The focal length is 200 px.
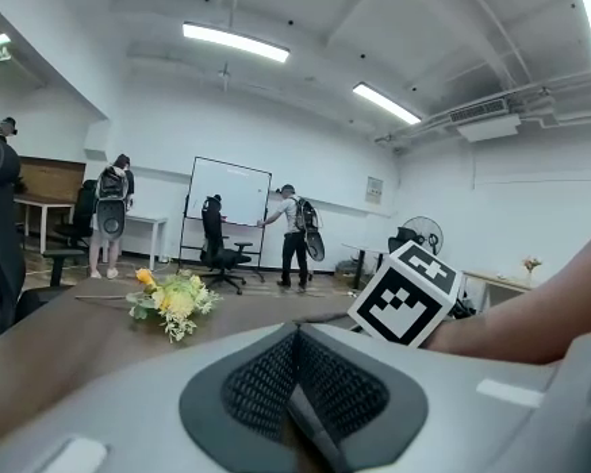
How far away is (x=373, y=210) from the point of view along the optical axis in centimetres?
415.0

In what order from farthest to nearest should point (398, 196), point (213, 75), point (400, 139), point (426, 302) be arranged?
point (398, 196) → point (400, 139) → point (213, 75) → point (426, 302)

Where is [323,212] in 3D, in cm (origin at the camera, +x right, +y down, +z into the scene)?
(53.4, -44.4, 376.1)

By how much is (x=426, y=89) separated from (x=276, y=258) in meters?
3.729

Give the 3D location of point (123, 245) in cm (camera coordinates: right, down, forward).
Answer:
(-276.6, 17.2, 270.7)

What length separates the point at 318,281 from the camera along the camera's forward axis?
11.384 feet

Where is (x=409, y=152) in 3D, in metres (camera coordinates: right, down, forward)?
(2.538, -1.865, 3.968)

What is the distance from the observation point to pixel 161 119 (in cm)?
253.9

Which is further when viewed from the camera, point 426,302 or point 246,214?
point 246,214

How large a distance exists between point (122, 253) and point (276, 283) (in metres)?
2.565

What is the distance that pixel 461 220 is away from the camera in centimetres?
289.4

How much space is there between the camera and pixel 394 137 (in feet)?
11.036

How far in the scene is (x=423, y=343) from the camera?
156mm

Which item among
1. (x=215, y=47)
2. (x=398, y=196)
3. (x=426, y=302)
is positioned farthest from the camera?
(x=398, y=196)

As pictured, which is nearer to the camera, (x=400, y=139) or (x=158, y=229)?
(x=158, y=229)

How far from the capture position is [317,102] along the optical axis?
297.9 cm

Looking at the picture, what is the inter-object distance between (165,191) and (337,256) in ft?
10.822

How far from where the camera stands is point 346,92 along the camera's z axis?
2796 millimetres

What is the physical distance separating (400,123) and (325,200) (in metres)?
2.123

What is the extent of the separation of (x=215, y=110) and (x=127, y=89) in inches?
60.45

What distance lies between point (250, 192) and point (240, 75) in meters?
1.866

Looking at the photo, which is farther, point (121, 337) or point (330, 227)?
point (330, 227)

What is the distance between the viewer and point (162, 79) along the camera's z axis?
2389 millimetres
